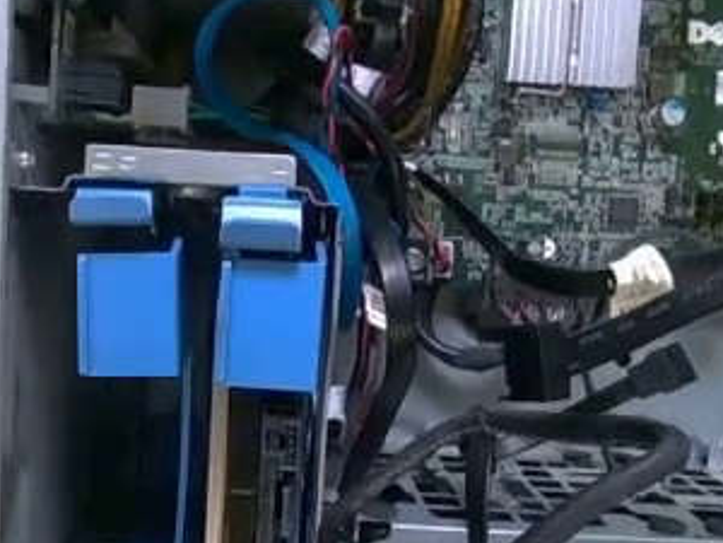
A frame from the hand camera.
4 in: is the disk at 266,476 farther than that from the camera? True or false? True.
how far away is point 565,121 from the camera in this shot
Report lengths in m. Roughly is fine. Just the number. 0.34
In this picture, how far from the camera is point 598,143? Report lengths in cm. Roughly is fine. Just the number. 34
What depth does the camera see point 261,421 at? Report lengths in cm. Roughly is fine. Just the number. 20
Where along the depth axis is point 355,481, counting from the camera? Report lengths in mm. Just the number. 258
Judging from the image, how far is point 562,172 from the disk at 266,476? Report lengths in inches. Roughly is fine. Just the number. 7
